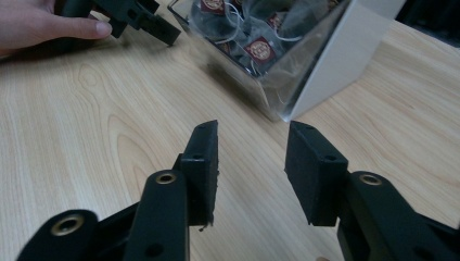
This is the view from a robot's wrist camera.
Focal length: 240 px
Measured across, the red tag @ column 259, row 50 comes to 1.6 centimeters.
